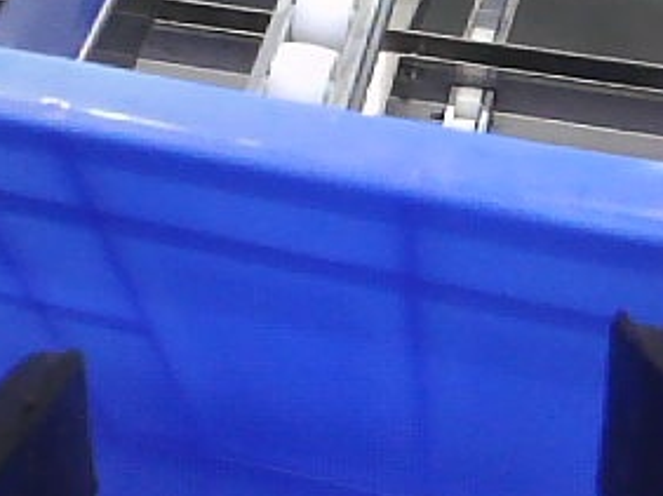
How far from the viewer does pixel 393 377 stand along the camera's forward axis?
0.256 meters

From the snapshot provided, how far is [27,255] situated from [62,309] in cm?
2.4

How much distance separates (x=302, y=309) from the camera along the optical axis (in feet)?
0.786

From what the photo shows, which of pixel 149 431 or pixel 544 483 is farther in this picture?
pixel 149 431

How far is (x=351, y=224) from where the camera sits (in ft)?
0.670

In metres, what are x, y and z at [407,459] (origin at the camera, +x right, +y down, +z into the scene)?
(0.019, 0.052, 0.298)

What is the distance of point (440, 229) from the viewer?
0.198 m

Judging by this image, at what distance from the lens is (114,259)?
0.243m

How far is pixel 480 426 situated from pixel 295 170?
3.79 inches

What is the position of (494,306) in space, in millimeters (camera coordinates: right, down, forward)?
(30, 11, 216)

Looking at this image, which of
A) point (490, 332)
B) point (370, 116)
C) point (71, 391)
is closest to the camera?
point (71, 391)

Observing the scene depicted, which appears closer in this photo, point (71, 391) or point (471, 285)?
point (71, 391)

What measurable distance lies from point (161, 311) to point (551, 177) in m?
0.105

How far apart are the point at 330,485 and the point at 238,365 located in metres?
0.068

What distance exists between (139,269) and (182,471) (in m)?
0.106

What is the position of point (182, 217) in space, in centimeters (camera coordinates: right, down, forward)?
(-2.8, -0.6, 22.0)

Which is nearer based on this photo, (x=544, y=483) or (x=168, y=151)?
(x=168, y=151)

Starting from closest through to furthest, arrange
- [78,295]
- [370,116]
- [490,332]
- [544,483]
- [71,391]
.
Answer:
[71,391] → [370,116] → [490,332] → [78,295] → [544,483]

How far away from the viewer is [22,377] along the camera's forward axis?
0.352ft

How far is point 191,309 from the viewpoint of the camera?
0.254m

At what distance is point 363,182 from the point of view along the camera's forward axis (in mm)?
193

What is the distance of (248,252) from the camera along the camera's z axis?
8.84 inches

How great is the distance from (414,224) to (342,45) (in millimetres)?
233
